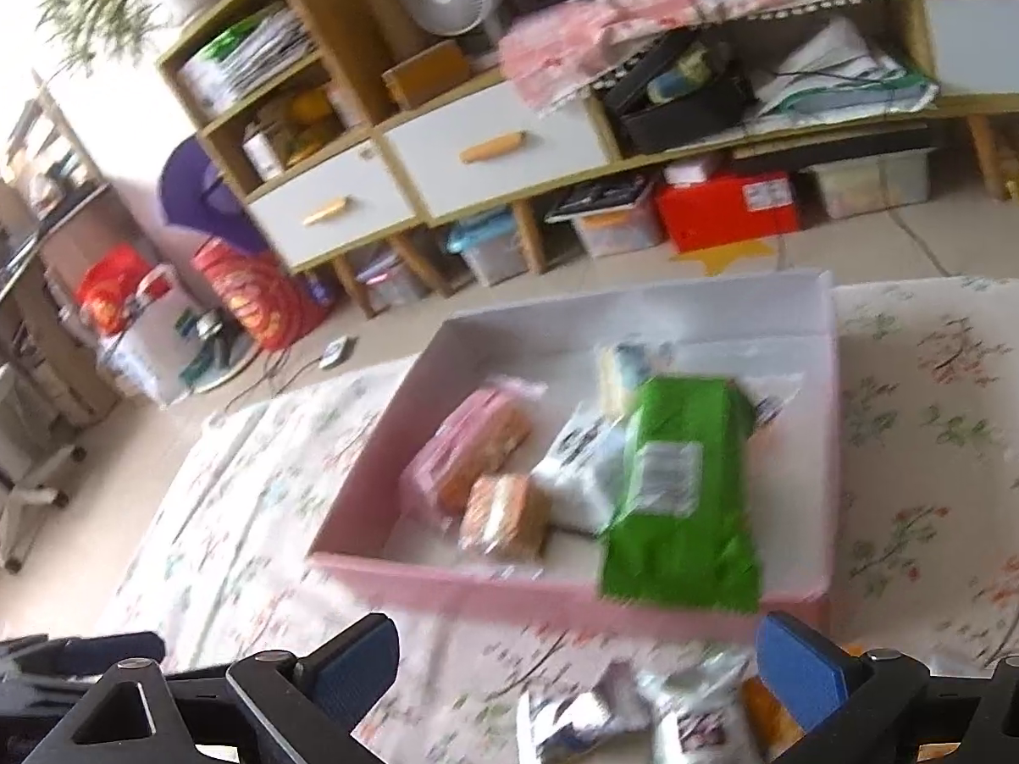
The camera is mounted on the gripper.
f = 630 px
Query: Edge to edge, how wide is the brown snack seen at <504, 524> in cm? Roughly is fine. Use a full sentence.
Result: The width across the brown snack seen at <504, 524> works out to 4 cm.
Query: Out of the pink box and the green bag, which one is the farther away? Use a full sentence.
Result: When the pink box and the green bag are compared by camera distance, the farther is the pink box.
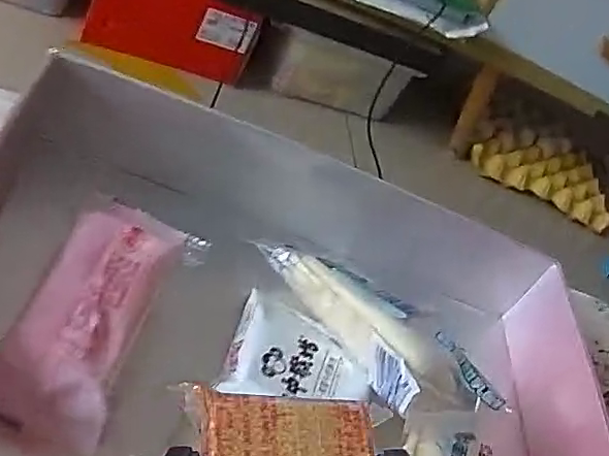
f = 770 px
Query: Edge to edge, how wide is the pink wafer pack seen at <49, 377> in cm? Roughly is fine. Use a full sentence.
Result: The width across the pink wafer pack seen at <49, 377> works out to 3 cm.
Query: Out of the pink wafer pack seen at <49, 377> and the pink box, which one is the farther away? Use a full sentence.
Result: When the pink wafer pack seen at <49, 377> and the pink box are compared by camera distance, the farther is the pink box.
